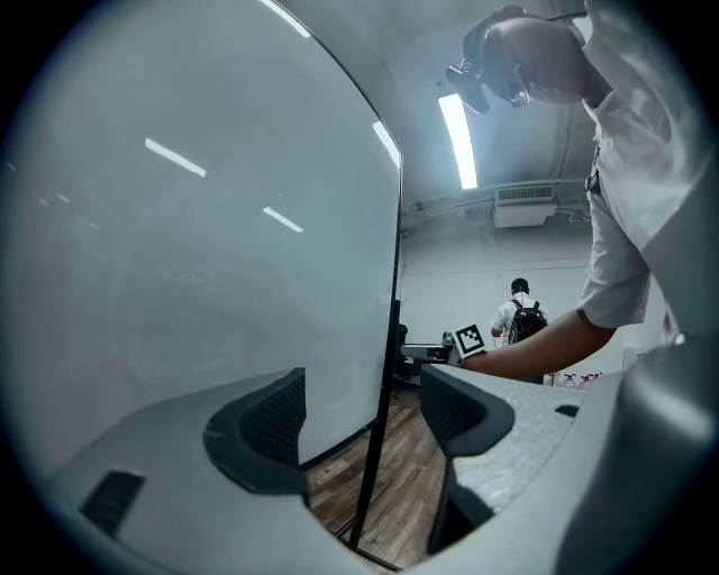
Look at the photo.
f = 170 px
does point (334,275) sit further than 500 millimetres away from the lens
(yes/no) No.
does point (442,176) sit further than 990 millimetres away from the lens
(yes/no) Yes.
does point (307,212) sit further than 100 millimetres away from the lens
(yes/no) Yes.
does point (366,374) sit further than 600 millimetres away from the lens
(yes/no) No.
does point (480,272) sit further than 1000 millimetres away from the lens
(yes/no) Yes.
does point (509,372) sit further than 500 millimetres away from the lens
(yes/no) No.
